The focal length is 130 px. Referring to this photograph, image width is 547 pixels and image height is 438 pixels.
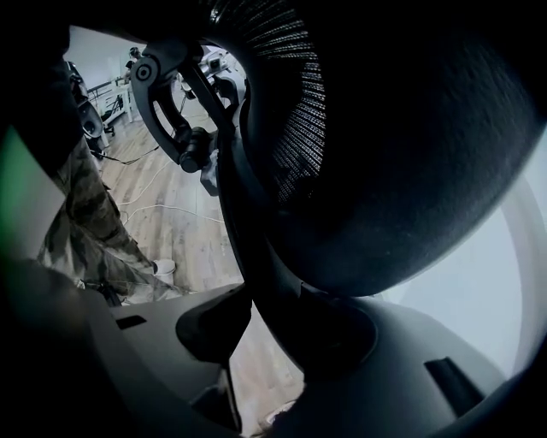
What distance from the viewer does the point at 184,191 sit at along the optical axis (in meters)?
1.116

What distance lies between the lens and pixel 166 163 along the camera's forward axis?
1205mm

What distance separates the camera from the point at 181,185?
114.1 centimetres

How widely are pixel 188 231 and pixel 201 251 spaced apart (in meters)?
0.212

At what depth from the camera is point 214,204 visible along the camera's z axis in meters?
1.158

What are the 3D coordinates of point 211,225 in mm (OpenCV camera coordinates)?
(-538, 65, 1044)

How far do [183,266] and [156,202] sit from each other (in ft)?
2.224

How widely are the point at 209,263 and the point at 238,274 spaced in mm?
236

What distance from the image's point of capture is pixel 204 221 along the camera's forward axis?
104.0 centimetres

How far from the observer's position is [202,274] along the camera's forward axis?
2.700ft

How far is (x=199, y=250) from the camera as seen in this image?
0.903 meters

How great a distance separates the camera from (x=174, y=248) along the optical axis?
836mm

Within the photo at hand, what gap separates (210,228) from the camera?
1.025 meters

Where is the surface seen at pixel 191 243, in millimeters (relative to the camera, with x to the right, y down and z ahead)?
(-648, 201, 907)

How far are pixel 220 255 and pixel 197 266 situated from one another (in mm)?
199

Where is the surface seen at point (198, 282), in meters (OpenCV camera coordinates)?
(-0.535, 0.460, 0.783)

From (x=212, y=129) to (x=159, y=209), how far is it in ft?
5.416

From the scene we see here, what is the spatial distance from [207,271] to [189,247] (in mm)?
237
